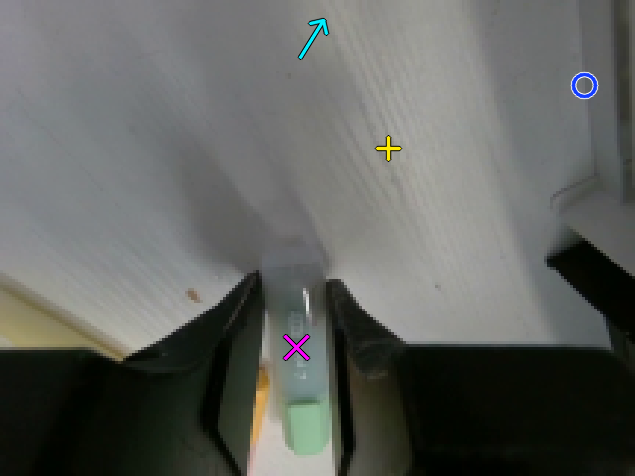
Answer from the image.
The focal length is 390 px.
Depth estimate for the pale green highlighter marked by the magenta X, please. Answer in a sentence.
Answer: The pale green highlighter marked by the magenta X lies at roughly 0.150 m from the camera.
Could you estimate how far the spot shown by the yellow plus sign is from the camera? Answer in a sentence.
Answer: The spot shown by the yellow plus sign has a depth from the camera of 0.131 m.
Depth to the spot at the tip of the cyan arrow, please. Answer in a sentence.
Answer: Measured from the camera, the spot at the tip of the cyan arrow is 0.109 m away.
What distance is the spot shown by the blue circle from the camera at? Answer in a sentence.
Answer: The spot shown by the blue circle lies at roughly 0.125 m from the camera.
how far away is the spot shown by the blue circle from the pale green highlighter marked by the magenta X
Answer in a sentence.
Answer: The distance from the pale green highlighter marked by the magenta X to the spot shown by the blue circle is 0.134 m.
